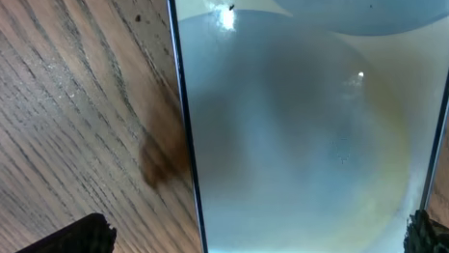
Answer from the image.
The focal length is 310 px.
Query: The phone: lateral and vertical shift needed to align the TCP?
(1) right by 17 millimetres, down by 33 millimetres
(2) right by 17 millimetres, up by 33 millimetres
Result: (2) right by 17 millimetres, up by 33 millimetres
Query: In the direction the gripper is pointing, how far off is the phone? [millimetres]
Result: 10 millimetres.
